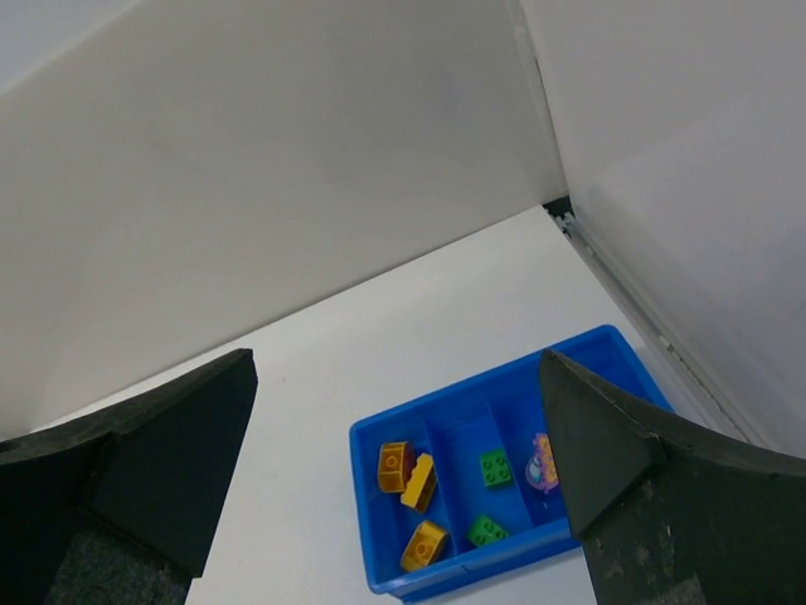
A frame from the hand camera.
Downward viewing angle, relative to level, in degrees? 44°
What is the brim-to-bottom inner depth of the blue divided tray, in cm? 7.8 centimeters
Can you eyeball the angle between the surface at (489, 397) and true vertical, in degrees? 0°
